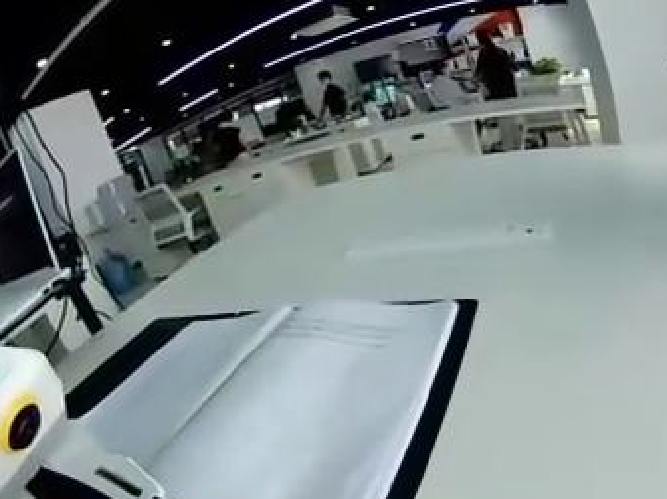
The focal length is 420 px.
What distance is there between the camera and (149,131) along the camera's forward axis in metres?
5.309

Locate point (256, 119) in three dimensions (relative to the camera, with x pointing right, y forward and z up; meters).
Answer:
(-0.973, 5.371, 1.768)

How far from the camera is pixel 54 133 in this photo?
12.418ft

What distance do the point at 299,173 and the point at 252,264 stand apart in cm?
236.5

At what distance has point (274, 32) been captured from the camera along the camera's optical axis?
536.3cm

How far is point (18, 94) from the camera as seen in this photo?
3.377 m

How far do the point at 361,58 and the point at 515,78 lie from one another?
7.507 ft

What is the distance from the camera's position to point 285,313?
44.7 cm

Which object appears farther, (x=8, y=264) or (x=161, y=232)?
(x=161, y=232)

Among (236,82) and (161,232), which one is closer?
(161,232)

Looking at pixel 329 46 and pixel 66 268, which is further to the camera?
pixel 329 46

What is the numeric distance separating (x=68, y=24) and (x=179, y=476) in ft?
13.621

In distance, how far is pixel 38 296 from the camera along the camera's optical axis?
54.8 centimetres

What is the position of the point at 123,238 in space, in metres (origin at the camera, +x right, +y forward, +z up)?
(-1.989, 3.671, 0.174)

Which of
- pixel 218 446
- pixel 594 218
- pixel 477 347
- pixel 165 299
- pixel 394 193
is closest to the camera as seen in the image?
pixel 218 446

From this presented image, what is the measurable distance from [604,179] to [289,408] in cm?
65.9

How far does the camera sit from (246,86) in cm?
566.4

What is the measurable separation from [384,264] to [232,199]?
265.4 centimetres

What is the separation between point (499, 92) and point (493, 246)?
171.99 inches

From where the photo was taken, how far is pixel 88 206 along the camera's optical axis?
3926mm

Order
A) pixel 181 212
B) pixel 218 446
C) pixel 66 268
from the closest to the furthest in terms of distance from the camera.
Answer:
pixel 218 446 < pixel 66 268 < pixel 181 212

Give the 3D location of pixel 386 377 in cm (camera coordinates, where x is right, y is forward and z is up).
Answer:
(4.1, 29.9, -9.3)

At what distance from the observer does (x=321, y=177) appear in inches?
128.36
